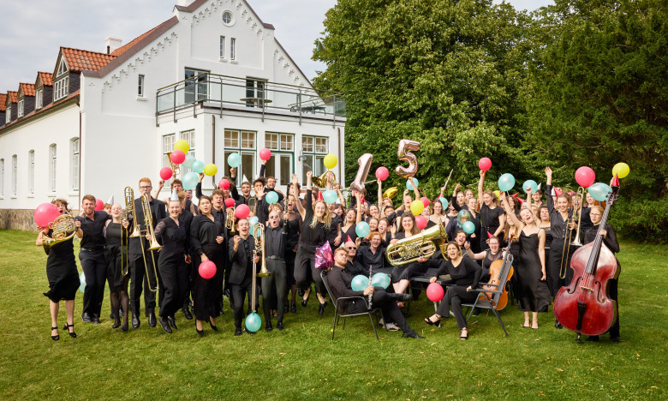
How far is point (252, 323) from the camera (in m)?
7.379
